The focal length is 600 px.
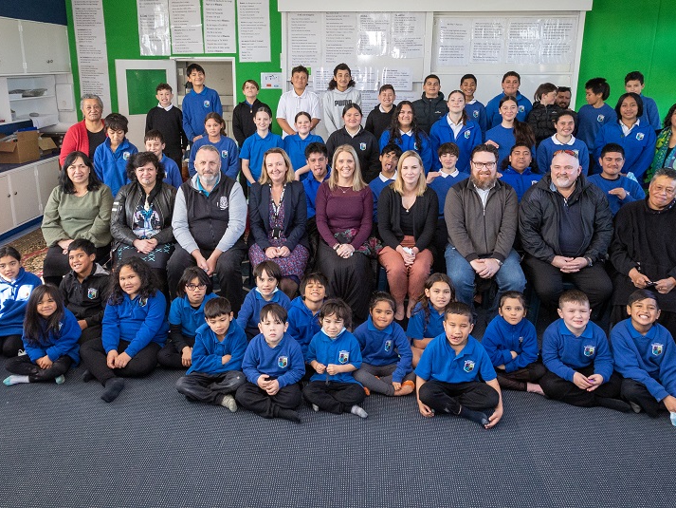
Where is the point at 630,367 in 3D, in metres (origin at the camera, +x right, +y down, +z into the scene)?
(1.53, 0.60, 3.06)

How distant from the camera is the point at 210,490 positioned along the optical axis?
2534mm

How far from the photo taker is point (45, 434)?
2979 millimetres

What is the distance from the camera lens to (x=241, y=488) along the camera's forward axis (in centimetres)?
254

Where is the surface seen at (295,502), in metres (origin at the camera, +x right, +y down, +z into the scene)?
(-0.17, 1.01, 2.45)

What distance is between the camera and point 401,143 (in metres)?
5.04

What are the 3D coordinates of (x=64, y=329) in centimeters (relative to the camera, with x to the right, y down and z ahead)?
(-158, 43, 356)

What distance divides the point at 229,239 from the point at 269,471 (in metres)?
1.94

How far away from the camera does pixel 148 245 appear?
4170 mm

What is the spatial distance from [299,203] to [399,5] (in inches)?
142

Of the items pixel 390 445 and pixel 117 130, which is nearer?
pixel 390 445

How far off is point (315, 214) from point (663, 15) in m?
4.91

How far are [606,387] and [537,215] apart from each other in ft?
4.22

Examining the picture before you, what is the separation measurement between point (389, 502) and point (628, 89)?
197 inches

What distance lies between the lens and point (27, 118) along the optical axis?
7.12m

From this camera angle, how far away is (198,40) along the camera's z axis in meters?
7.40

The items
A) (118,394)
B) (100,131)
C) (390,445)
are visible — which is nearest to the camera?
(390,445)

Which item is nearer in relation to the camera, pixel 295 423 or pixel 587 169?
pixel 295 423

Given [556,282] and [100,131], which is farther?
[100,131]

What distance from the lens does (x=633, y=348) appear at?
10.1ft

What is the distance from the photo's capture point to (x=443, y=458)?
107 inches

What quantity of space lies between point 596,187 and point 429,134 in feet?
6.64

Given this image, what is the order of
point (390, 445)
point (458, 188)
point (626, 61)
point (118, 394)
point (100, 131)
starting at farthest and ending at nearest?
point (626, 61) > point (100, 131) > point (458, 188) > point (118, 394) > point (390, 445)
